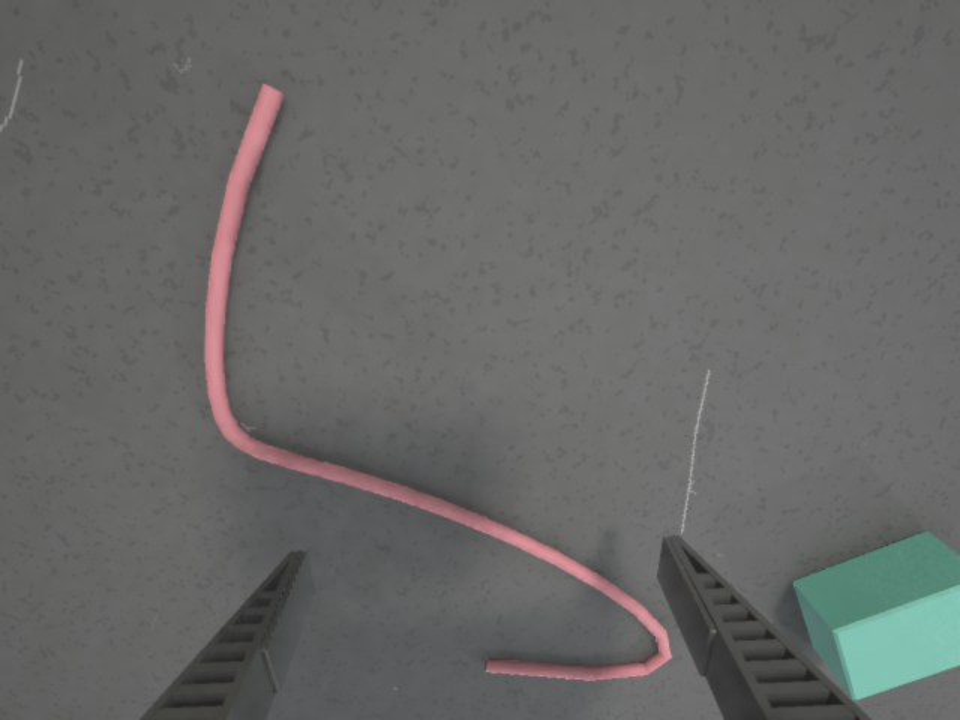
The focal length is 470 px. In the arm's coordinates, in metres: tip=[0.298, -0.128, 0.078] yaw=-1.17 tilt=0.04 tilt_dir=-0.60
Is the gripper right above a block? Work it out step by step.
Block: at (885, 614)
Where the gripper would land: (480, 501)
Offset right in the picture ≈ 0.102 m
Offset up in the picture ≈ -0.030 m
Picture right, in the arm's axes = (cos(yaw), sin(yaw)) = (cos(-1.17), sin(-1.17)) = (0.390, -0.921)
Picture up, in the arm's axes = (-sin(yaw), cos(yaw)) = (0.921, 0.390)
Move = offset right × picture right + offset up × picture up = 0.102 × (0.390, -0.921) + (-0.030) × (0.921, 0.390) = (0.012, -0.106) m
Target = tip + move = (0.298, -0.128) + (0.012, -0.106) = (0.310, -0.234) m
Distance to move = √(0.012² + (-0.106)²) = 0.107 m
Lined up (within 0.02 m)? 0.107 ≥ 0.02, so no
